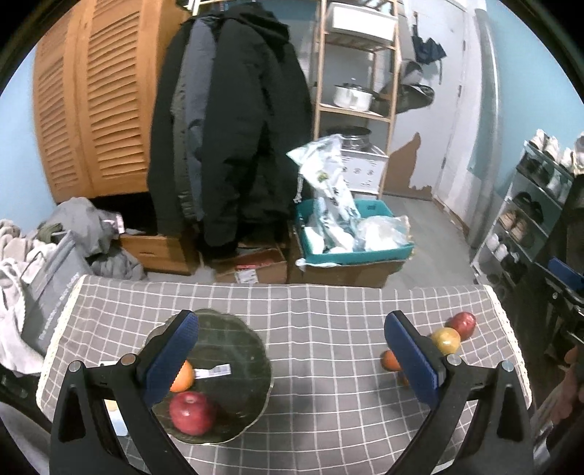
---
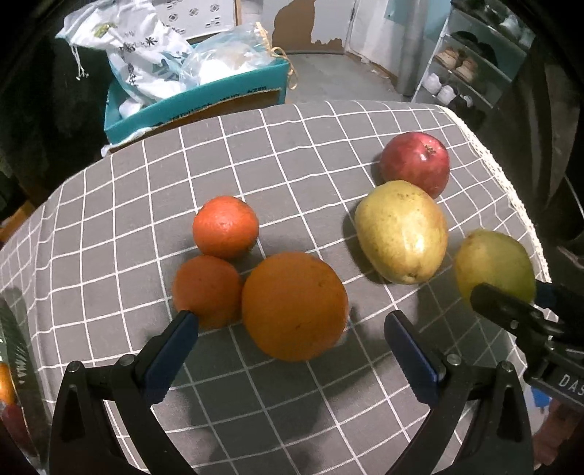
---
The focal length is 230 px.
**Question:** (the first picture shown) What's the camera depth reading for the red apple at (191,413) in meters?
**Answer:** 0.225 m

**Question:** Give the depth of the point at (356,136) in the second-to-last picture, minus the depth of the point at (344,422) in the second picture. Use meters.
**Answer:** 0.694 m

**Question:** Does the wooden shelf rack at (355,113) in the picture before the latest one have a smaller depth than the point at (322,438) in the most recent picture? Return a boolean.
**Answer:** False

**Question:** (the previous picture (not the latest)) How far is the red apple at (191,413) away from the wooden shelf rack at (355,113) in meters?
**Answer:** 0.922 m

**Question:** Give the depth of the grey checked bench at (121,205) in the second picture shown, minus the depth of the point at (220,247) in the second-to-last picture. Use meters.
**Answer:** -0.746 m

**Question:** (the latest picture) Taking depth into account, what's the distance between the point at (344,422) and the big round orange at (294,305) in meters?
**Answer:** 0.103 m

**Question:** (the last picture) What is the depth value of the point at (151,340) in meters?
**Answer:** 0.073 m

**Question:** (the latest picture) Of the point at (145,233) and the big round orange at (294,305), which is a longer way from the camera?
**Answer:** The point at (145,233)

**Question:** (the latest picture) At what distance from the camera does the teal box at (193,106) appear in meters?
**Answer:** 0.294 m

